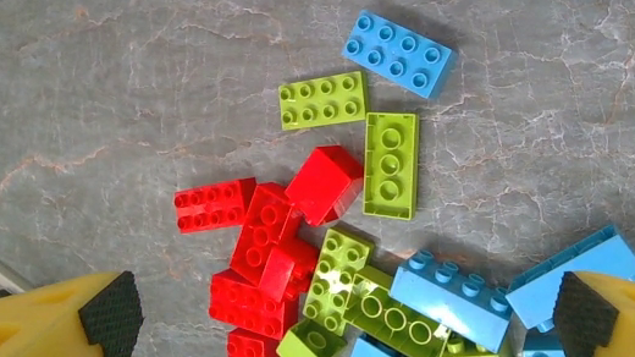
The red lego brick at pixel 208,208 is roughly 2.9 centimetres across.
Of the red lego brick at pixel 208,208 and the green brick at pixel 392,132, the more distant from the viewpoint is the red lego brick.
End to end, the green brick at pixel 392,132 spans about 6.4 centimetres.
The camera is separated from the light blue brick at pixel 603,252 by 22.5 centimetres.
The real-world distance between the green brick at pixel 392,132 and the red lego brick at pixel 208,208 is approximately 15.0 centimetres.
